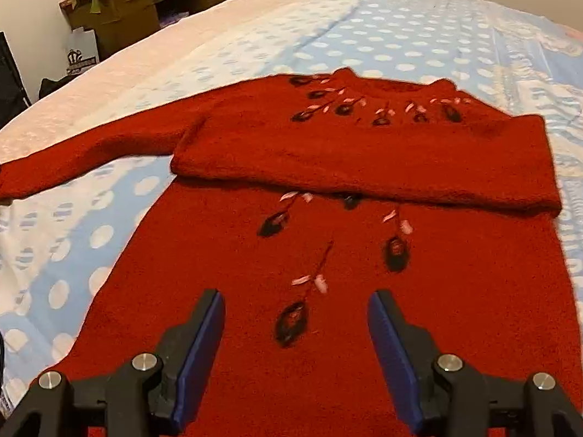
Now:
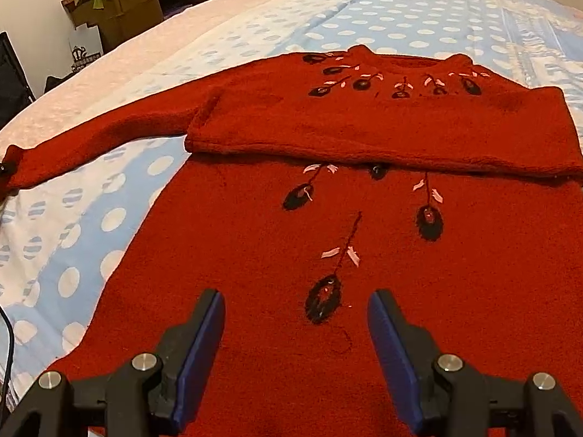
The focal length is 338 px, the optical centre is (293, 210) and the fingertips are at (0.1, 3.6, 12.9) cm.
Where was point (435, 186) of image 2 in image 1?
[406, 217]
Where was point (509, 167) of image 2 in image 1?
[481, 199]
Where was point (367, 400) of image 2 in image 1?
[328, 418]
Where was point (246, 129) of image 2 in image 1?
[229, 153]
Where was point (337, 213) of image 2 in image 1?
[310, 241]
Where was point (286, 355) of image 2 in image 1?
[256, 374]
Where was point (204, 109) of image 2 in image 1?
[191, 130]
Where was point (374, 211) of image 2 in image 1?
[345, 241]
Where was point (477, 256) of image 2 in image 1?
[440, 287]
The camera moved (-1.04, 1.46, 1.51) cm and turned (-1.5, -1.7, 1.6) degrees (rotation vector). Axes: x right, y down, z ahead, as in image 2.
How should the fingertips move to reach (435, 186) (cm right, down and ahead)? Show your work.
In image 1: (406, 217)
Lens distortion: too large to triangulate
Depth ≈ 23.9 cm
Right of the camera ≈ 10.7 cm
Down from the camera ≈ -1.8 cm
Offset = (right, down, depth) - fingertips = (10.7, -1.8, 23.9) - (0.1, 3.6, 12.9) = (10.6, -5.4, 11.0) cm
Is that point where the fingertips would close? no
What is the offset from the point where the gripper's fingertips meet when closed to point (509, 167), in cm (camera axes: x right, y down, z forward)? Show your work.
In image 1: (481, 199)
Lens distortion: too large to triangulate
Depth ≈ 23.0 cm
Right of the camera ≈ 17.4 cm
Down from the camera ≈ -3.5 cm
Offset = (right, down, depth) - fingertips = (17.4, -3.5, 23.0) - (0.1, 3.6, 12.9) = (17.3, -7.1, 10.1) cm
Is that point where the fingertips would close? no
